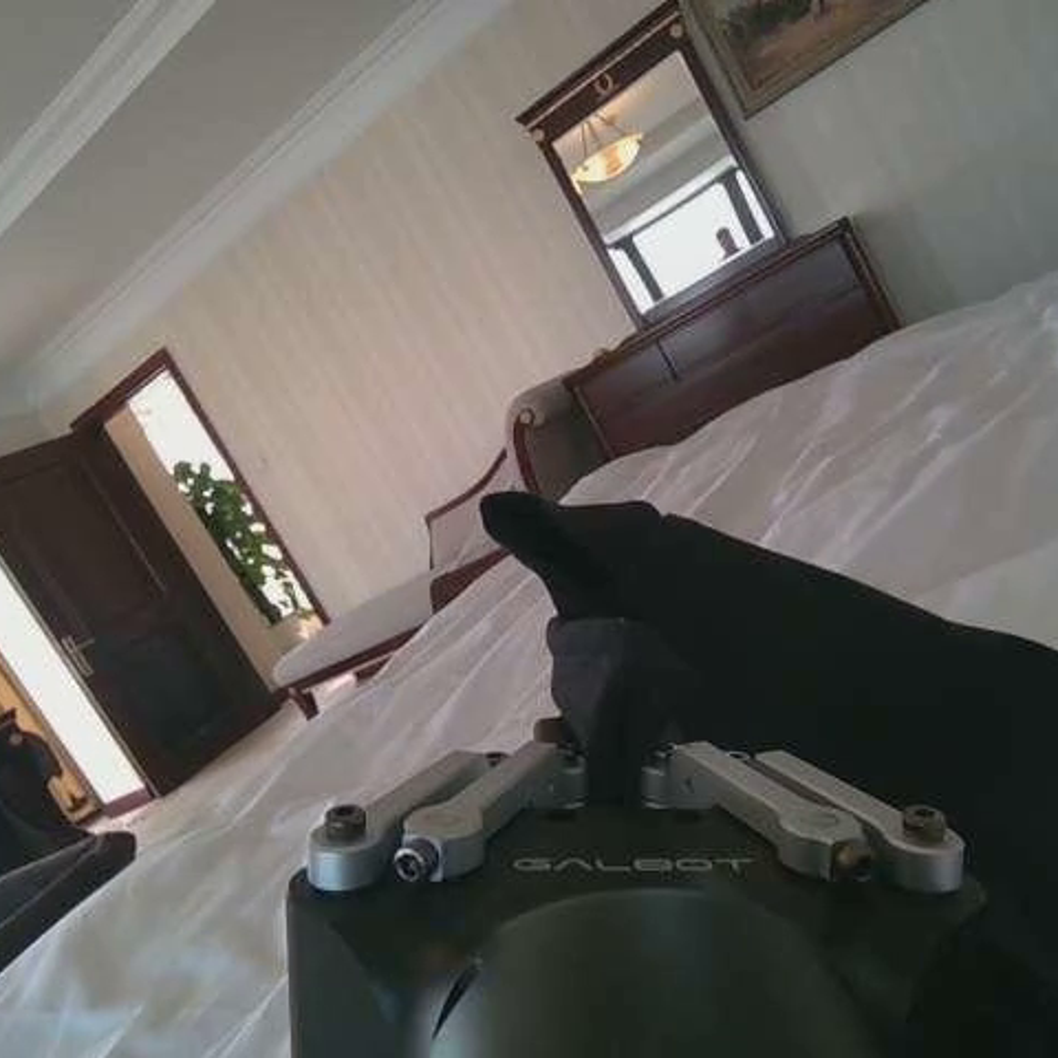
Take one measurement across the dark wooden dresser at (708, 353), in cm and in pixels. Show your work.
Real size ≈ 110.4 cm
Edges: (586, 415), (874, 271)
Size in pixels = sqrt((874 - 586)^2 + (415 - 271)^2) = 322 px
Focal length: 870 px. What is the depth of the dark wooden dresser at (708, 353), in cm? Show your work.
Distance = focal length * real size / size in pixels = 870 * 110.4 / 322 = 298.3 cm
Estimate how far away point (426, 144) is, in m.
3.558
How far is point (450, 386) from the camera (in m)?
3.885
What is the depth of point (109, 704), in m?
4.143
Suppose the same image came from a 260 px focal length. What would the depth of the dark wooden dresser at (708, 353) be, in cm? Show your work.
Distance = focal length * real size / size in pixels = 260 * 110.4 / 322 = 89.1 cm
